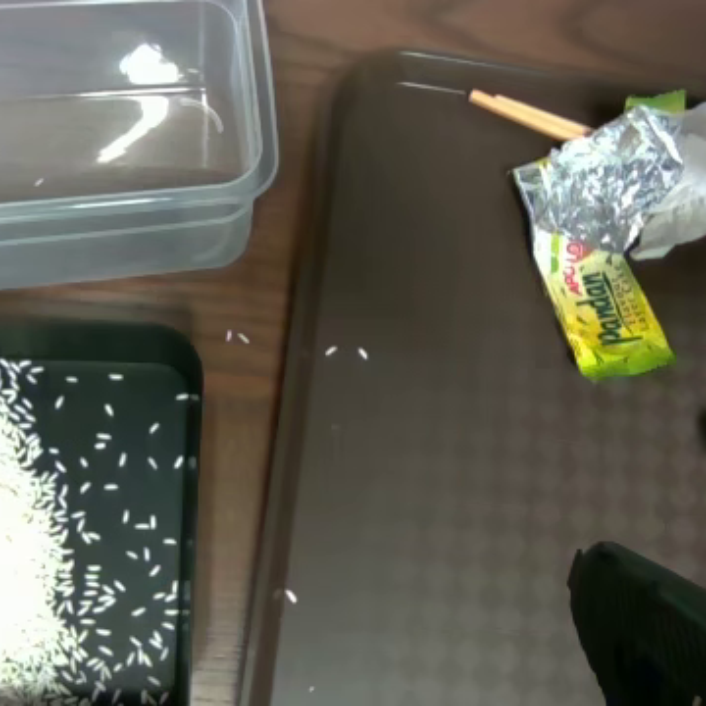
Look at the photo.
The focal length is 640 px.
> Would the foil wrapper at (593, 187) appear on the right or left if this photo were shown unmirrored?
Right.
> After spinning the image half a turn, is the foil wrapper on the left-hand side?
Yes.
> Which side edge of the image is the black tray at (87, 352) close to, left or right?
Left.
> Looking at this photo's reflection in a mirror, which side of the picture is the black tray at (87, 352) on, right or left?
Right.
